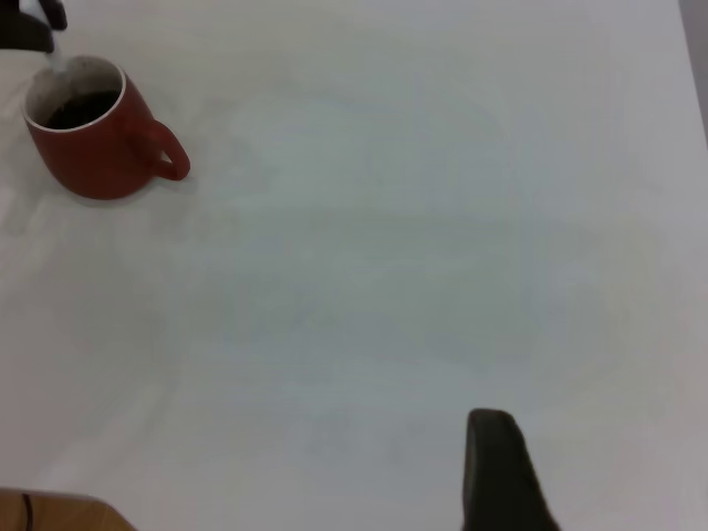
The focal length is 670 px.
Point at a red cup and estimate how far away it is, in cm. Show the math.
Pixel: (94, 137)
Edges: (50, 172), (144, 99)
Size in pixels = sqrt((144 - 50)^2 + (172 - 99)^2) = 119 px
True size: about 9.9 cm
Distance = focal length * true size / size in pixels = 670 * 9.9 / 119 = 55.7 cm
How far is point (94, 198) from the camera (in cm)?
57.7
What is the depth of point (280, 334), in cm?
51.7
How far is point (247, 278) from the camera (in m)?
0.541
